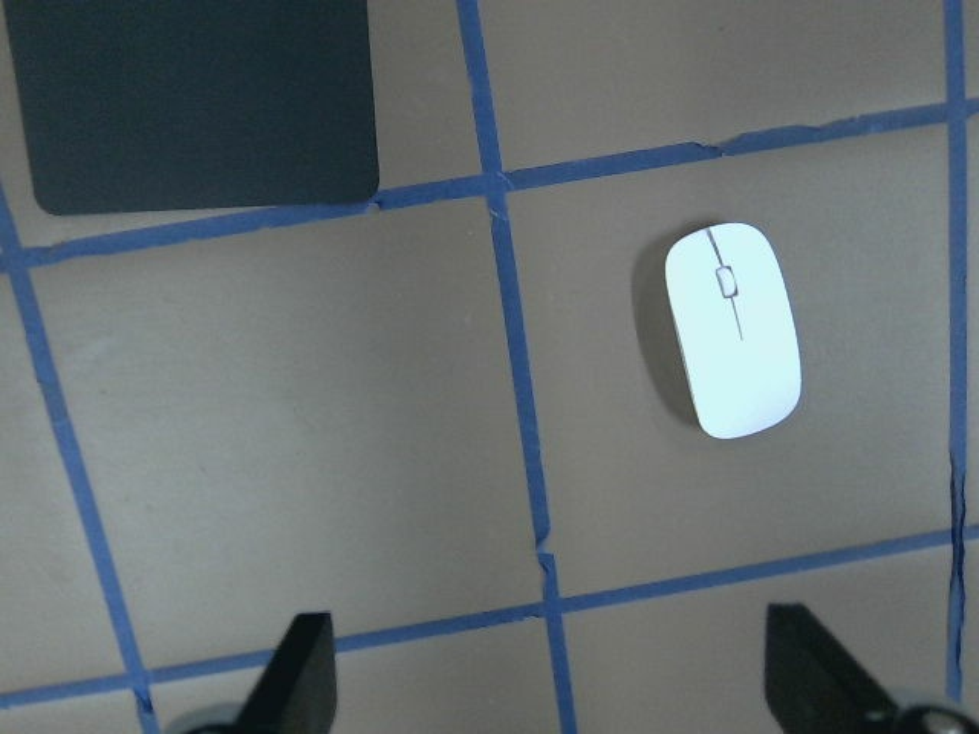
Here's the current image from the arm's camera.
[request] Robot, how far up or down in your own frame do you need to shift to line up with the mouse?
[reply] up: 8.2 cm
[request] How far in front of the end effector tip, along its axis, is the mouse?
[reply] about 19.9 cm
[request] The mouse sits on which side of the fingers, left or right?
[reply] right
